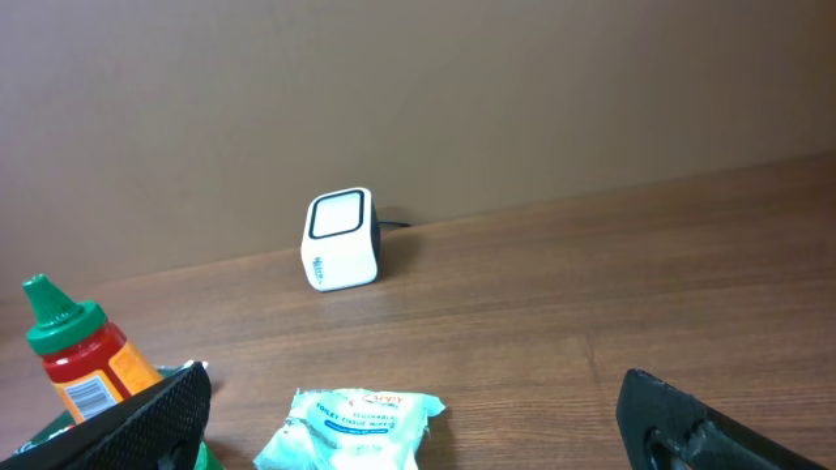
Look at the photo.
<question>Along the gripper's pointing direction, how far is the fingertip plane from the bottle at (x=97, y=367)? A rough figure will do.</question>
<answer>13cm</answer>
<question>Along the gripper's pointing direction, how far is the fingertip plane from the printed label at (x=88, y=393)? A rough figure will do.</question>
<answer>13cm</answer>
<question>Where's the printed label at (x=88, y=393) relative to the claw, left or right?</question>
<answer>left</answer>
<question>Give the lateral move that would center the gripper on the bottle at (x=97, y=367). A rough figure will do.</question>
<answer>20cm left</answer>
